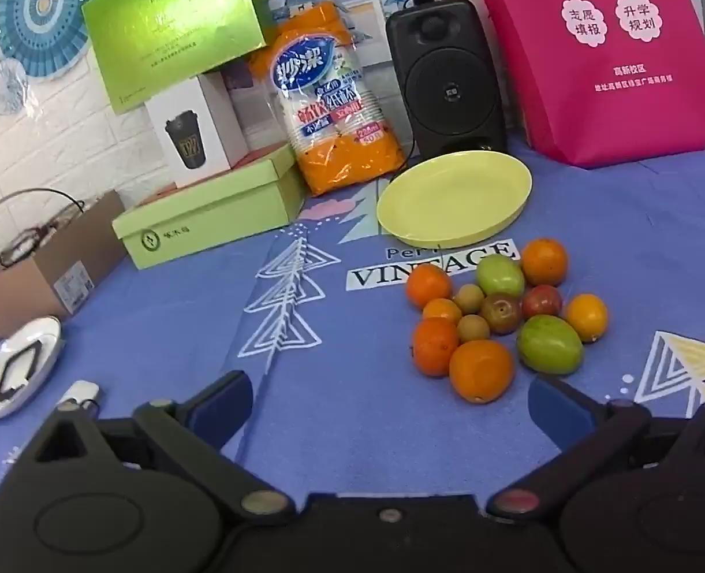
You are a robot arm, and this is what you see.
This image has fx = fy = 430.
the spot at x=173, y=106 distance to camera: 56.4 cm
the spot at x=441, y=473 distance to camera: 25.9 cm
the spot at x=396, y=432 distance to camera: 29.9 cm
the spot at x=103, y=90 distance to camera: 60.9 cm
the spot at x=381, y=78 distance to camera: 67.2 cm
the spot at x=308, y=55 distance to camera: 60.5 cm
